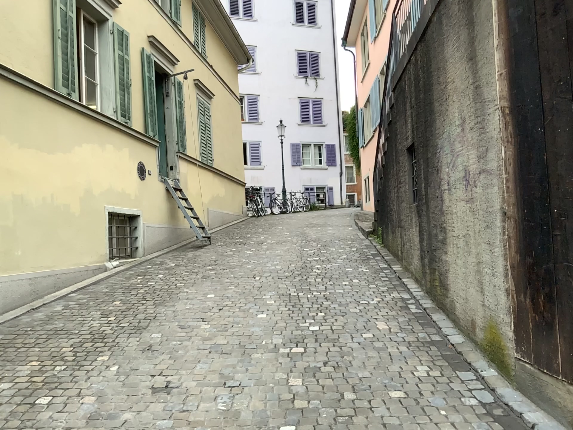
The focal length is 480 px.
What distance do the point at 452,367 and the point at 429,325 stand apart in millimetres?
971

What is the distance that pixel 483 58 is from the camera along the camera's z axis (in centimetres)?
329

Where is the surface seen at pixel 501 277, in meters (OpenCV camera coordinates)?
(1.46, 0.42, 3.16)

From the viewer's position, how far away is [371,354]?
3781 millimetres

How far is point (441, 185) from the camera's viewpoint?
4504mm

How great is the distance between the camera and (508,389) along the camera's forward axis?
3059 millimetres

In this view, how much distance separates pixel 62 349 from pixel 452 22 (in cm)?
427

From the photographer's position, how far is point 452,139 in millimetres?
4090

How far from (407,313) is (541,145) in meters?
2.56

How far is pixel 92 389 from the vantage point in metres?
3.23

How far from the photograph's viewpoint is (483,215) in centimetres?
340

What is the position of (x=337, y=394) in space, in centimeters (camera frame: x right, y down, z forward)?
(37, 117, 312)

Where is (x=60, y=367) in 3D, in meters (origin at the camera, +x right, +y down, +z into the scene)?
(-1.69, 1.16, 3.62)

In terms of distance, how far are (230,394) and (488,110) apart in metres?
2.59

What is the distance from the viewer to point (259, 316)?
4.86 meters

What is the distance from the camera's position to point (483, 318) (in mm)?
3512

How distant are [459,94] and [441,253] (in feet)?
5.05
